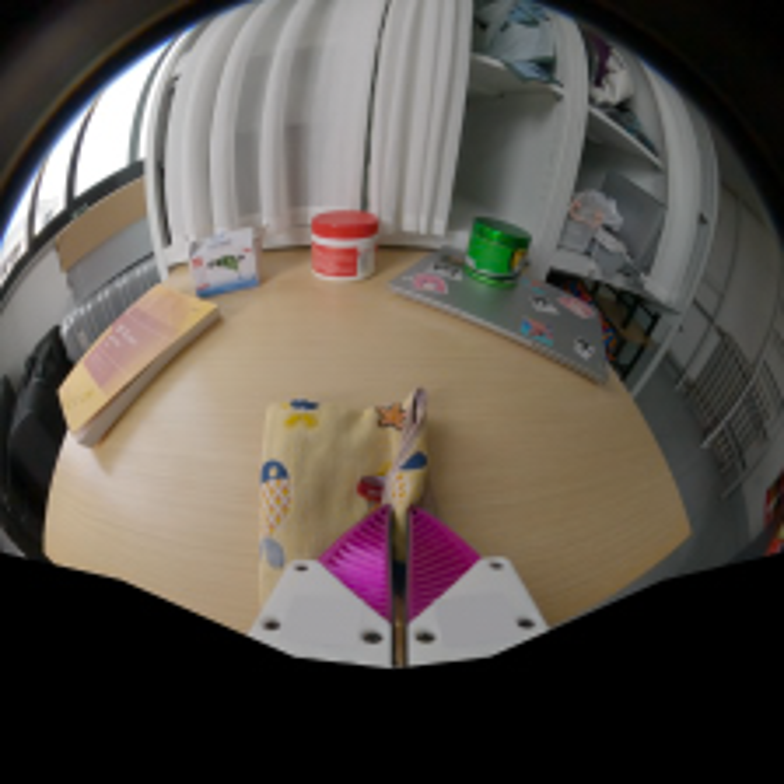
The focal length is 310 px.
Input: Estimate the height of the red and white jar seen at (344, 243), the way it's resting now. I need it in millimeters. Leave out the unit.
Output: 89
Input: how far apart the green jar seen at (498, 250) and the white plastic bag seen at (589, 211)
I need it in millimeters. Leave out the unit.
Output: 383
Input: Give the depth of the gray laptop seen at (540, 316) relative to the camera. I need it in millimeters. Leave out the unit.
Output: 373
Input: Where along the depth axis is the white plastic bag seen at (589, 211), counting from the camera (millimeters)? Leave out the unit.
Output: 490
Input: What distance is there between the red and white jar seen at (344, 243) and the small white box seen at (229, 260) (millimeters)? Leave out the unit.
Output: 164
